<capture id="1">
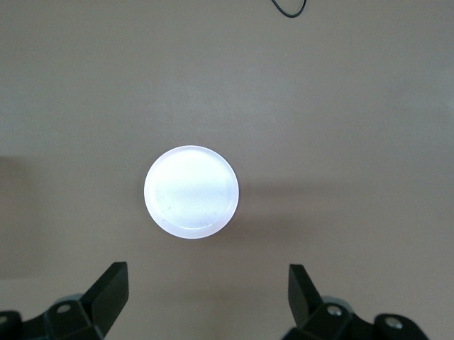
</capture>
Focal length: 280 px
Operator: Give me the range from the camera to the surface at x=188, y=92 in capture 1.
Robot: 0.535 metres.
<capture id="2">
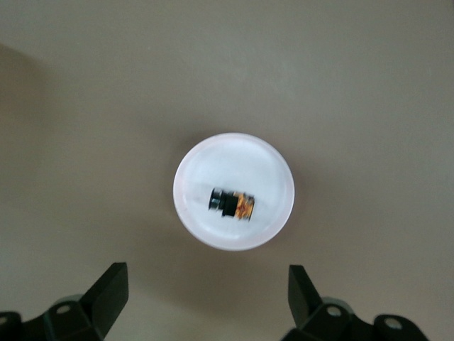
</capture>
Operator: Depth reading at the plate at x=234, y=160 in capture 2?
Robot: 0.421 metres.
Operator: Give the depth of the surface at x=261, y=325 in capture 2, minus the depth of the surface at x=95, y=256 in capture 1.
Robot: -0.083 metres.
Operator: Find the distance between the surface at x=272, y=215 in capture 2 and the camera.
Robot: 0.432 metres.
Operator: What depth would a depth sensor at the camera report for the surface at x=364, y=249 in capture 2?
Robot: 0.439 metres.
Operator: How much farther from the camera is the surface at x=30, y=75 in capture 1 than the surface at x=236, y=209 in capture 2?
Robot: 0.121 metres.
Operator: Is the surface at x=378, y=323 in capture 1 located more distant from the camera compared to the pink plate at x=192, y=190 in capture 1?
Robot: No.
